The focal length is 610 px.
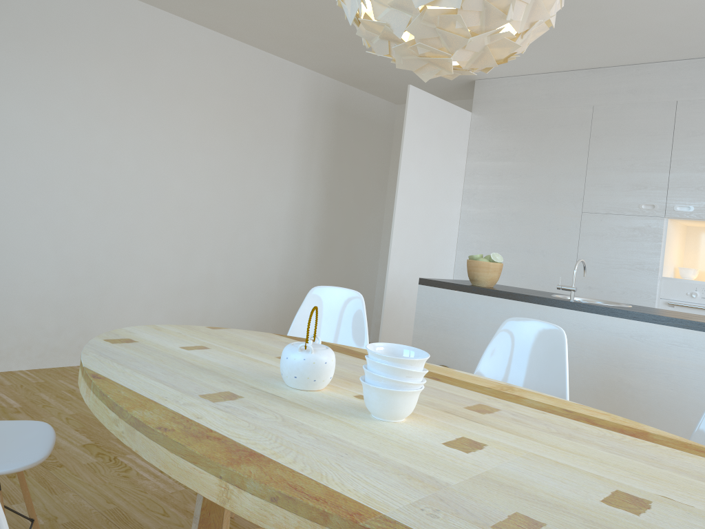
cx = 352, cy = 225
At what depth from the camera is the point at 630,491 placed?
44.3 inches

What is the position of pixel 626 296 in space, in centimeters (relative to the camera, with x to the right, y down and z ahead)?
(203, 52, 453)

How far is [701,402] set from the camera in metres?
2.59

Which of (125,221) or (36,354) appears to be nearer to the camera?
(36,354)

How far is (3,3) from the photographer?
152 inches

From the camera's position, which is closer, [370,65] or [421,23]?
[421,23]

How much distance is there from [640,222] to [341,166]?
9.60 ft

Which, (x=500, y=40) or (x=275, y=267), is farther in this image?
(x=275, y=267)

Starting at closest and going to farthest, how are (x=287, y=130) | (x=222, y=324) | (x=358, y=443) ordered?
(x=358, y=443) → (x=222, y=324) → (x=287, y=130)

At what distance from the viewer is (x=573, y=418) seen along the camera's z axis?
1.61 m

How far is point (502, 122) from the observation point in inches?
210

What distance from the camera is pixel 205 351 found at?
1.91 m

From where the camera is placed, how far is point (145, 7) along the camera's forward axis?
456cm

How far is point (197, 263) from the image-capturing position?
5.06m

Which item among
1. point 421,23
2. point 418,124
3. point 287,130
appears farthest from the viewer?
point 287,130

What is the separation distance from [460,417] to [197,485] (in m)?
0.69

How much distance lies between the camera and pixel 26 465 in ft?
4.95

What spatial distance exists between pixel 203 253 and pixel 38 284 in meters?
1.32

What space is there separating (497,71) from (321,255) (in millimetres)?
2438

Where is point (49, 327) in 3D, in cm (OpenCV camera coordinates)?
(-209, 70, 420)

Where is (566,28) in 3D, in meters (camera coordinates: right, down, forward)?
(1.44, -1.33, 4.10)

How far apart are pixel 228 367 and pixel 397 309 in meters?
3.28

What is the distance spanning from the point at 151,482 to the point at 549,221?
142 inches
